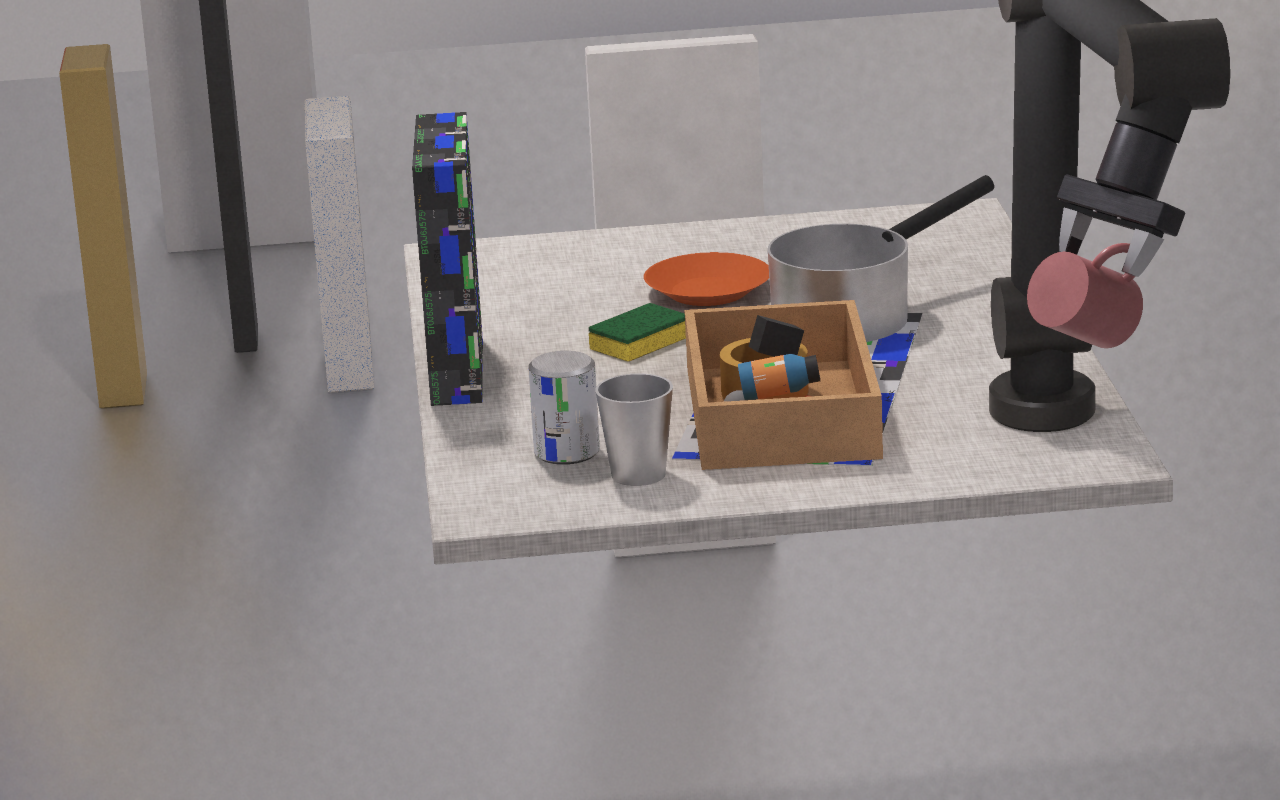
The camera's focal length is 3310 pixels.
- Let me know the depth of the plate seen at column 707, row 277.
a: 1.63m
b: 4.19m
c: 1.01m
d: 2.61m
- b
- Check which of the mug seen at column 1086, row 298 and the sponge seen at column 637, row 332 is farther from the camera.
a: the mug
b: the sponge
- b
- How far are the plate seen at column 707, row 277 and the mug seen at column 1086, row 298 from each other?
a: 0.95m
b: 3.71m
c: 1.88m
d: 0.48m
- a
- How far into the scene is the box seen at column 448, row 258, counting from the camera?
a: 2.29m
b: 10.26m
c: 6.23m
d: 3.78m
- d
